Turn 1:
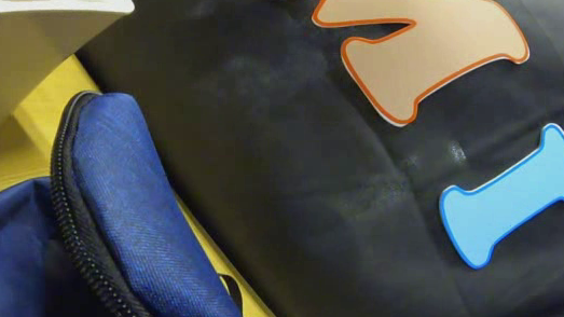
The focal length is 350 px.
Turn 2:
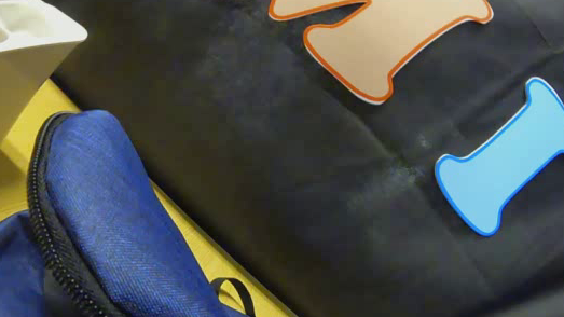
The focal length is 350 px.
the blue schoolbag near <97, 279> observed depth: 3.6 inches
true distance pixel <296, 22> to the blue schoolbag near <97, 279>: 17.8 inches
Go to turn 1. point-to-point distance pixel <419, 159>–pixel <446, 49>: 7.6 inches
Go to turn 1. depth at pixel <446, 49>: 17.3 inches
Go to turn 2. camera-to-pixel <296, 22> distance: 17.9 inches
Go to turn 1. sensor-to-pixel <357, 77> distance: 18.0 inches
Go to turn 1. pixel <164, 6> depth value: 18.4 inches
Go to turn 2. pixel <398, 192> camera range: 18.7 inches
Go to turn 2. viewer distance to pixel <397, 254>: 19.0 inches
